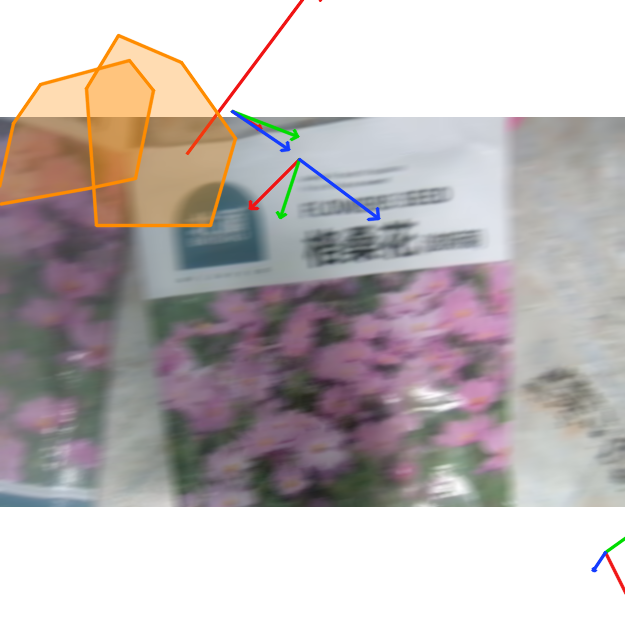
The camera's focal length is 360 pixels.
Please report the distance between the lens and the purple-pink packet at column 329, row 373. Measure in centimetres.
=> It's roughly 11.7 cm from the lens.
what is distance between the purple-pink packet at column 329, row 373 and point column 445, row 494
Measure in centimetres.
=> approx 5.7 cm
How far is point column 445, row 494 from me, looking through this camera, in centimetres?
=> It's 12.1 cm away.
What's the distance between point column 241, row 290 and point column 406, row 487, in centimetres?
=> It's about 8.4 cm.
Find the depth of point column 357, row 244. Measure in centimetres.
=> Depth: 11.3 cm.
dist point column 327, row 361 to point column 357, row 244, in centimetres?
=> About 3.6 cm apart.
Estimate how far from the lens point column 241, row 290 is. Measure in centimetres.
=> About 11.5 cm from the camera.
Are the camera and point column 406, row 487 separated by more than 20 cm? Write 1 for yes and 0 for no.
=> 0
